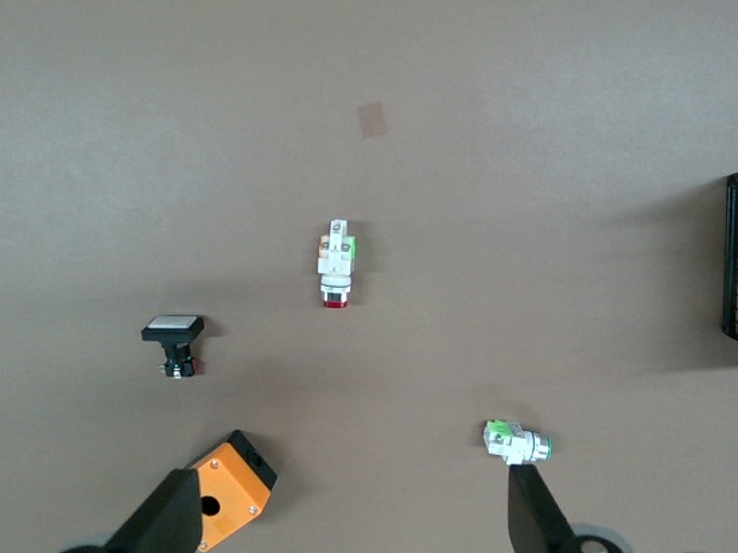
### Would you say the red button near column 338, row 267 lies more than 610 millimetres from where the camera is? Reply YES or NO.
NO

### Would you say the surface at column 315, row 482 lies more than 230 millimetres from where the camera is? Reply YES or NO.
YES

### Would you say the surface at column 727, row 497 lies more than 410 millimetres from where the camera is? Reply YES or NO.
YES

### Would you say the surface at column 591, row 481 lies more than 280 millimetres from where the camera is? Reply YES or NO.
YES

